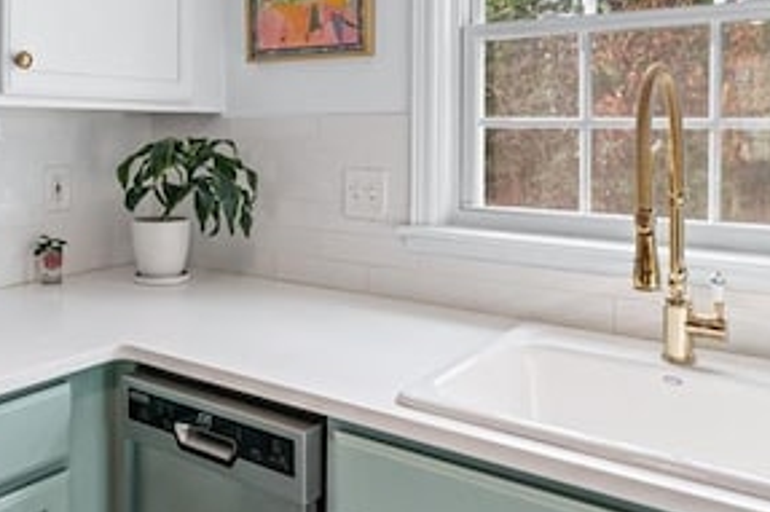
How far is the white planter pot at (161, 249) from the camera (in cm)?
202.5
